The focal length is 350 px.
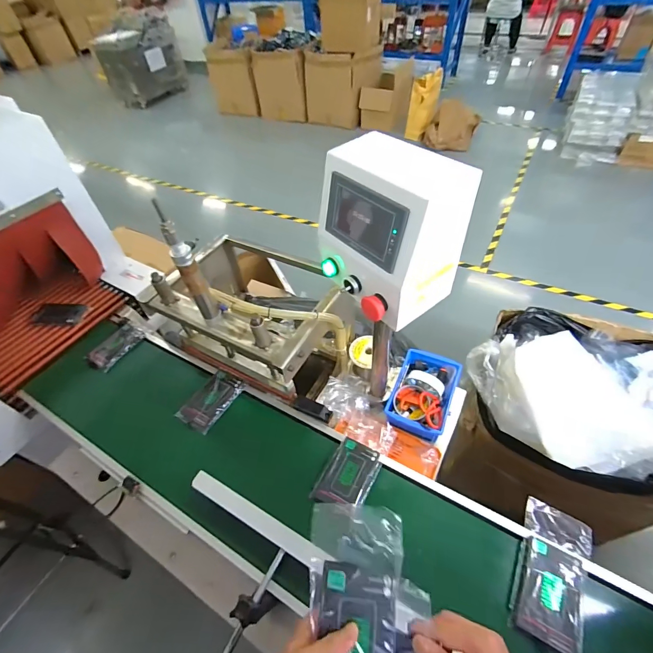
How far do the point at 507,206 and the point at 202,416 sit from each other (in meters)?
2.526

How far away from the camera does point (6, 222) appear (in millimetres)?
852

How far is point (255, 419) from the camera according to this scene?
81.8 cm

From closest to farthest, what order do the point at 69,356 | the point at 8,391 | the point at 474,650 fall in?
1. the point at 474,650
2. the point at 8,391
3. the point at 69,356

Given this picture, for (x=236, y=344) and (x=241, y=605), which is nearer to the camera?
(x=241, y=605)

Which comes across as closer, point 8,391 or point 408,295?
point 408,295

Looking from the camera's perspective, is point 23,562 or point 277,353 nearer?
point 277,353

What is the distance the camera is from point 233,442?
82.3cm

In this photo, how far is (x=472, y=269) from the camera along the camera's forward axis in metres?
2.165

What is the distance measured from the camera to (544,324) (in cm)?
115.7

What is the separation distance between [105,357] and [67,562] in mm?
850

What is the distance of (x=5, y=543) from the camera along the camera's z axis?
1.158m

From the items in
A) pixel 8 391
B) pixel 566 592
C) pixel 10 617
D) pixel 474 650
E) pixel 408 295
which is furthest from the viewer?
pixel 10 617

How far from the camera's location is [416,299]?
48.5cm

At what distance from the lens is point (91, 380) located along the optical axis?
1015mm

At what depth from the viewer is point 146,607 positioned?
1193 millimetres

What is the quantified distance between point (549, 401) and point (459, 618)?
2.386 feet

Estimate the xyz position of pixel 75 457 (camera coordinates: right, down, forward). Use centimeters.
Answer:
(-58.6, 30.6, 80.9)

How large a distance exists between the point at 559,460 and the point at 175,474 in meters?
1.045

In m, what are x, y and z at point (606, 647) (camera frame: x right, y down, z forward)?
(0.477, 0.548, 0.590)

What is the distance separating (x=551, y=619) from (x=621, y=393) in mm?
655

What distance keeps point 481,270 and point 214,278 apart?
1.748m

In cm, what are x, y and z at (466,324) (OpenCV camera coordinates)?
(89.3, -1.2, 221.2)
